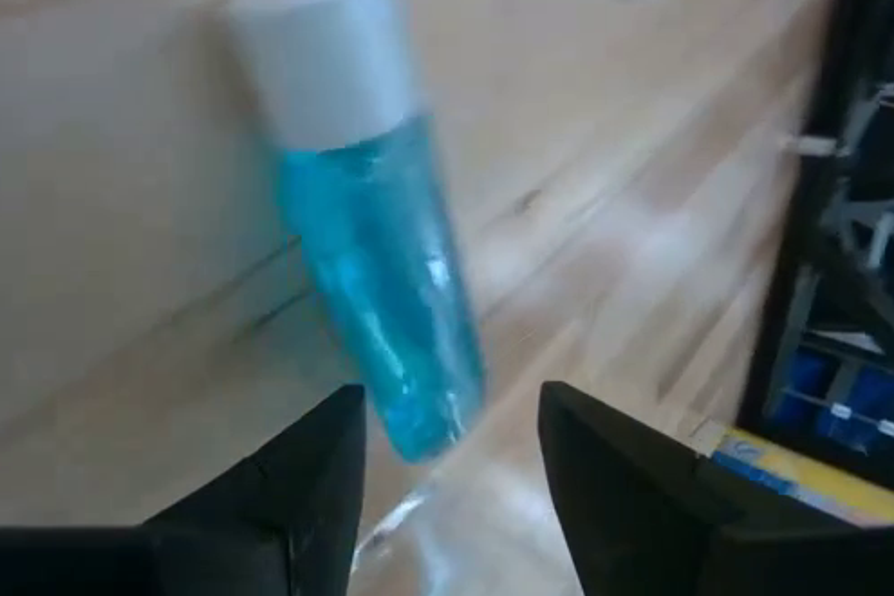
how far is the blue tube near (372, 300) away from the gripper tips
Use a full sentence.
The blue tube near (372, 300) sits 1.0 in from the gripper's fingertips.

